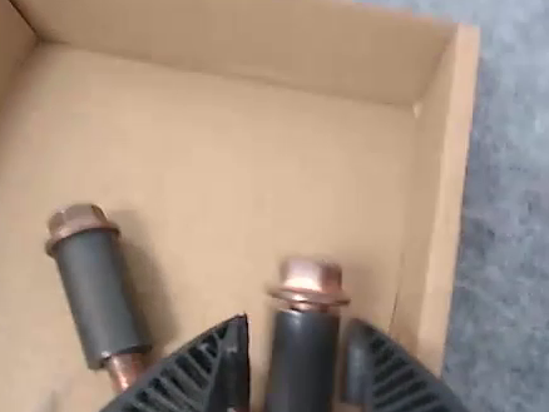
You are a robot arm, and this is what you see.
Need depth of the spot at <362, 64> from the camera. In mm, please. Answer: Approximately 167 millimeters
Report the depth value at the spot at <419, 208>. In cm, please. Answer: Approximately 15.0 centimeters
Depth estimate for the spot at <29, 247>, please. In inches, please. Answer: Approximately 6.8 inches
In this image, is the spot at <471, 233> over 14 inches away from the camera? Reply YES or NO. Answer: NO
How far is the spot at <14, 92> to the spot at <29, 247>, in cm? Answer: Approximately 5.3 centimeters
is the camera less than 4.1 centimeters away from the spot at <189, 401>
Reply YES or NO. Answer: NO
